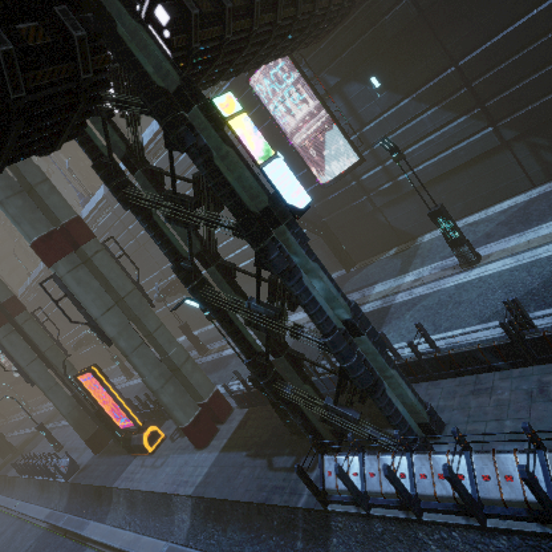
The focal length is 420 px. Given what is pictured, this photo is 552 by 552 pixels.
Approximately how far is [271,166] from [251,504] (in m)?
9.43

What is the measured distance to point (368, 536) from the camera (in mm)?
9742

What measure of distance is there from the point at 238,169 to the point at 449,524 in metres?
7.84

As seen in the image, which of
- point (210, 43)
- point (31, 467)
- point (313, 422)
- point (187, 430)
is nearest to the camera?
point (210, 43)

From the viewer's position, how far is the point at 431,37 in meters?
17.0

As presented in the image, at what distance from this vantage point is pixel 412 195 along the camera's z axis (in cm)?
2091

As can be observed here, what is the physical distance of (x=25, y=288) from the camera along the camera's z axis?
4874 cm

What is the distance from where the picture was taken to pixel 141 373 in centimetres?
1593

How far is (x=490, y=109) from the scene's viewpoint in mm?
17400

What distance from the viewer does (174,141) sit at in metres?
7.82

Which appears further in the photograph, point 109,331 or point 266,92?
point 266,92

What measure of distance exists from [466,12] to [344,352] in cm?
1449

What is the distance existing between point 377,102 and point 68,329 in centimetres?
4355

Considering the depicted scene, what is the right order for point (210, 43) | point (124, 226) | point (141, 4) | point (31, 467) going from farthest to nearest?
point (124, 226) > point (31, 467) > point (210, 43) > point (141, 4)

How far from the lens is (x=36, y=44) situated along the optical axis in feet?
19.0

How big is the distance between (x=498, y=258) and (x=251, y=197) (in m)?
10.4

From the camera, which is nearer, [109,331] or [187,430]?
[109,331]

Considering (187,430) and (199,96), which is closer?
(199,96)

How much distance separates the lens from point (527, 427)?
762 cm

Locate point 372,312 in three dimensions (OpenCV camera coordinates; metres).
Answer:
(3.76, 1.42, 17.91)

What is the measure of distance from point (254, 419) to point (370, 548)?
720 cm

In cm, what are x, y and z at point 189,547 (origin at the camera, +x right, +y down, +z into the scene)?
(-268, 808, 1285)

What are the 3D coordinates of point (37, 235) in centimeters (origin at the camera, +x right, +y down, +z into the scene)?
(-872, -149, 1447)
